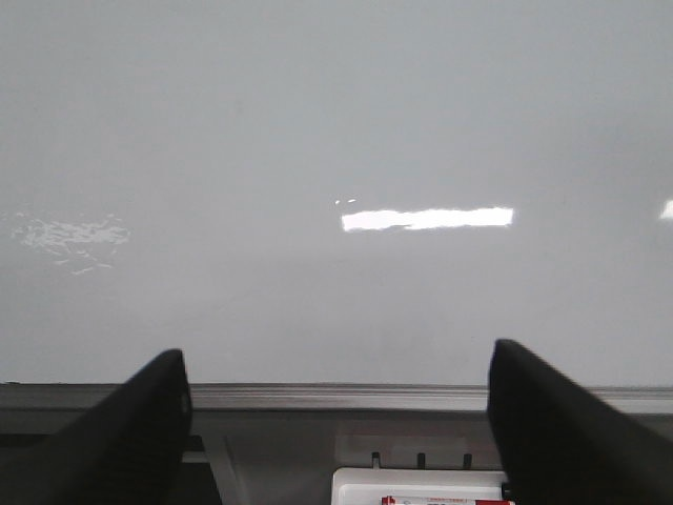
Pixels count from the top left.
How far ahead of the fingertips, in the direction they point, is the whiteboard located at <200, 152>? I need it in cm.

27.2

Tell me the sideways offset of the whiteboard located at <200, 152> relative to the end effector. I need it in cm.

left 9.8

